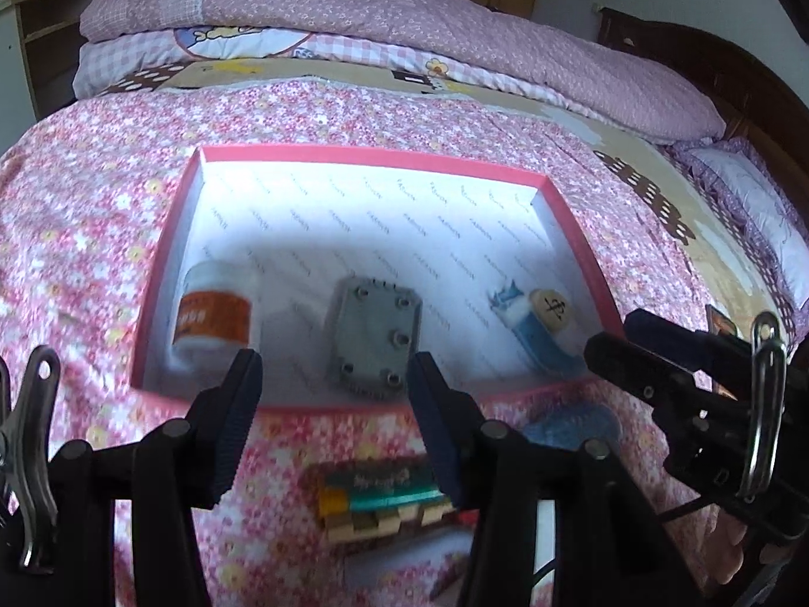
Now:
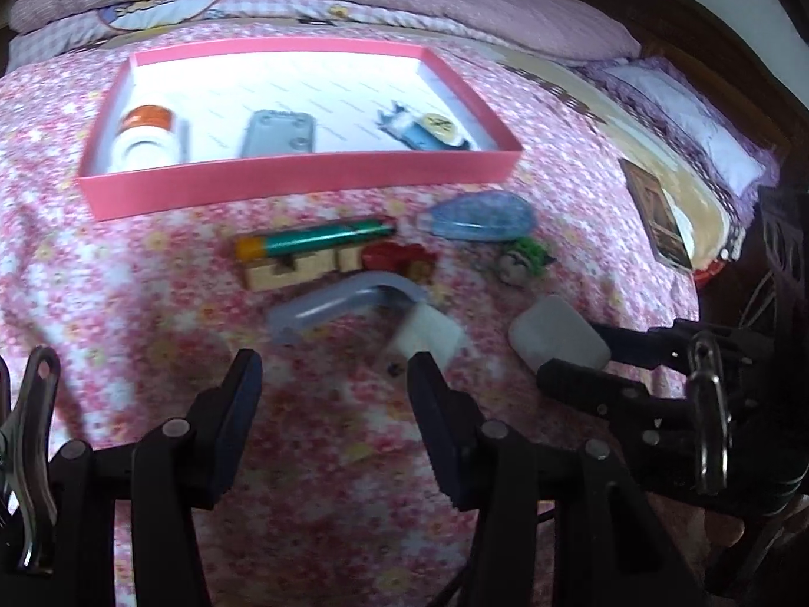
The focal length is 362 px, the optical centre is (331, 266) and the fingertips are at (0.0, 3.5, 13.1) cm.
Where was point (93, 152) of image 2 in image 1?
[149, 321]
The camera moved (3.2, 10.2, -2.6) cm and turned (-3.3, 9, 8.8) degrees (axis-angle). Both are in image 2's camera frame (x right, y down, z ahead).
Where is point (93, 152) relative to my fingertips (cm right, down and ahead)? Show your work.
In image 1: (149, 321)
Lens distortion: too large to triangulate
Depth by eye ≈ 17.0 cm
Right of the camera ≈ -13.8 cm
Down from the camera ≈ -6.6 cm
From the fingertips = (right, down, depth) − fingertips = (-13.8, -6.6, 17.0) − (0.0, 3.5, 13.1) = (-13.8, -10.1, 3.9) cm
Would closing now pinch that exact spot? no
